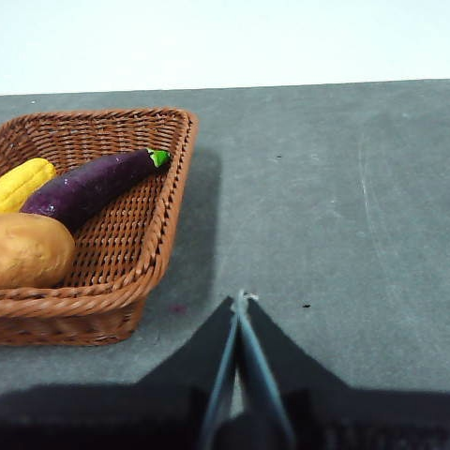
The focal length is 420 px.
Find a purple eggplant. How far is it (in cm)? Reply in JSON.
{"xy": [77, 194], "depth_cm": 33.5}
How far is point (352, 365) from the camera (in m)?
0.253
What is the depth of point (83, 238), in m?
0.348
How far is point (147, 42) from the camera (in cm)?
67.0
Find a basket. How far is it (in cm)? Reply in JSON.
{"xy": [125, 244], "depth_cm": 33.8}
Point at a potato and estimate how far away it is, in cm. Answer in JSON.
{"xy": [12, 248], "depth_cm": 25.3}
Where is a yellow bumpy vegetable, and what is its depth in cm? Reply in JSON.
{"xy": [6, 196], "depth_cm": 32.3}
